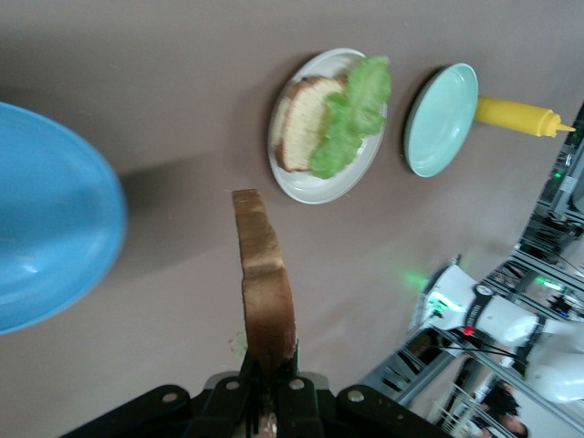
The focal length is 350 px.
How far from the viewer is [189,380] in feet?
1.758

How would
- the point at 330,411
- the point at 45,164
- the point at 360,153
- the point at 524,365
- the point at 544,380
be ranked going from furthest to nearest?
the point at 524,365
the point at 544,380
the point at 360,153
the point at 45,164
the point at 330,411

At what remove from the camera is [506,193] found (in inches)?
45.57

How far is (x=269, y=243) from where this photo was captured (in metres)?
0.157

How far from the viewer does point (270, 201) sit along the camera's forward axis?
0.479 meters

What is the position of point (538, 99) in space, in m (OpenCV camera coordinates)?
(0.662, -0.337, 0.952)

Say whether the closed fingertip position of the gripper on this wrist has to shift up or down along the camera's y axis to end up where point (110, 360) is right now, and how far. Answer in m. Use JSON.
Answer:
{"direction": "down", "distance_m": 0.105}

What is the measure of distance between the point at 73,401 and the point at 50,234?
0.759 ft

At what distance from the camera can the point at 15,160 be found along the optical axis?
0.274 metres

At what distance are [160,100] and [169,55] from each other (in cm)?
4.1

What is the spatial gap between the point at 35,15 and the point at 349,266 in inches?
22.92

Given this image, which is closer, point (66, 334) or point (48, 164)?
point (48, 164)

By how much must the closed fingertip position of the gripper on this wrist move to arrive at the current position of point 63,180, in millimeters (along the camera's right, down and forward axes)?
(-188, -99, 136)

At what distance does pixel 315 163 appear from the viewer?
0.434m

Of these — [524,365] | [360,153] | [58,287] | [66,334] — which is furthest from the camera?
[524,365]

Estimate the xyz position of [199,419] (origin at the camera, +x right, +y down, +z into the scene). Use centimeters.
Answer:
(-2.5, 5.2, 9.3)

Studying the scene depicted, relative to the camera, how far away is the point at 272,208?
0.488 meters

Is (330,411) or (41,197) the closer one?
(330,411)

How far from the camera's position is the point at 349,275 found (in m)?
0.708

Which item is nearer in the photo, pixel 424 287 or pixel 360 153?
pixel 360 153

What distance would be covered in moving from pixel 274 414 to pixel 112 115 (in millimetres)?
290

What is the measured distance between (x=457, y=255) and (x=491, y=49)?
625 millimetres

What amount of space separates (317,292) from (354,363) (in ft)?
1.306

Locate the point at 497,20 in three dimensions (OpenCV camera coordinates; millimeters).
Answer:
(372, -372, 644)

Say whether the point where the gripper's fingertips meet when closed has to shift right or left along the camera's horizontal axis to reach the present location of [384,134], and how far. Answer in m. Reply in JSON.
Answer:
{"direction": "right", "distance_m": 0.157}

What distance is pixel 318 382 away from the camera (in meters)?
0.127

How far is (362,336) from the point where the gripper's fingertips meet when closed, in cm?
78.5
